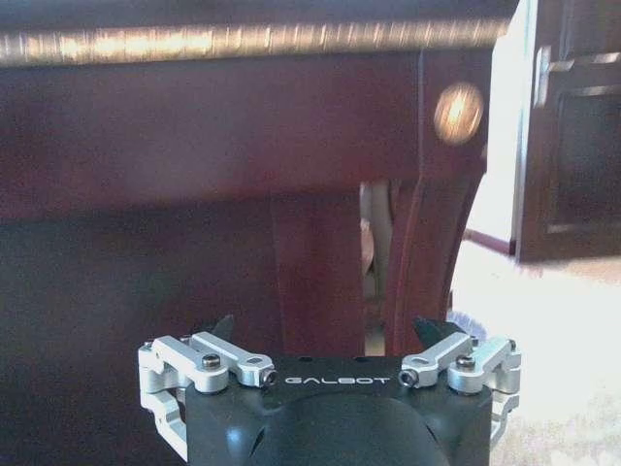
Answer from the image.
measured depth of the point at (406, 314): 0.441 m.
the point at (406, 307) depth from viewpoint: 0.438 m.
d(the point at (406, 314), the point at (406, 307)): 0.009 m.
